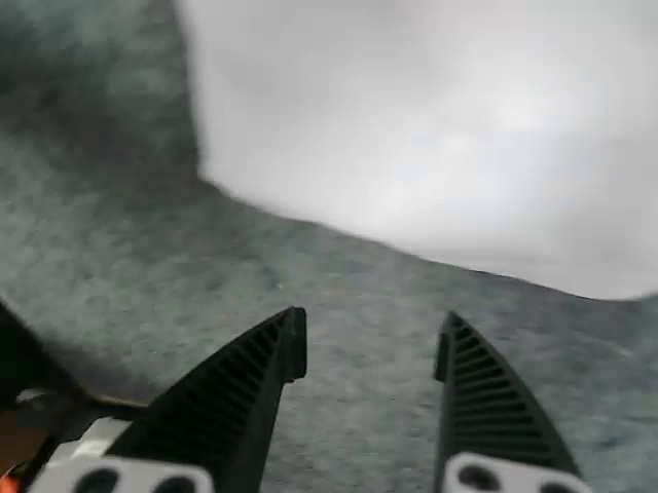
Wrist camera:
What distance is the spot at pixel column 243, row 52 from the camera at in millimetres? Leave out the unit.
156

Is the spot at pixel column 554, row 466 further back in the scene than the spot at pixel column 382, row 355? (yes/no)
no

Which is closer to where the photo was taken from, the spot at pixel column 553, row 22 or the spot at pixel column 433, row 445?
spot at pixel column 553, row 22

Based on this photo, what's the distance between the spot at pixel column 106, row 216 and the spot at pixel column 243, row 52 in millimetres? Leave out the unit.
90

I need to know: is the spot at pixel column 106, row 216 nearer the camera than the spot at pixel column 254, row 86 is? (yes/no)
no

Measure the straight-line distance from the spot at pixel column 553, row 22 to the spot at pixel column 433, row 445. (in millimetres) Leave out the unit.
209

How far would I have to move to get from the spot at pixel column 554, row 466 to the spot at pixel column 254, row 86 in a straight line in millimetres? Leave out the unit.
141

